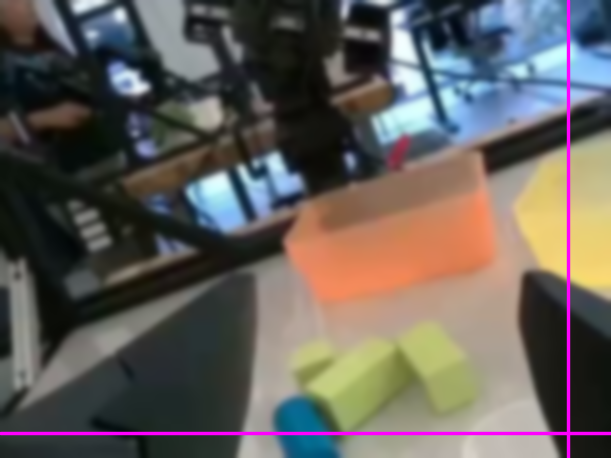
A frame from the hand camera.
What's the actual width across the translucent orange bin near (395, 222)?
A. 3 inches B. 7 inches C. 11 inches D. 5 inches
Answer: B
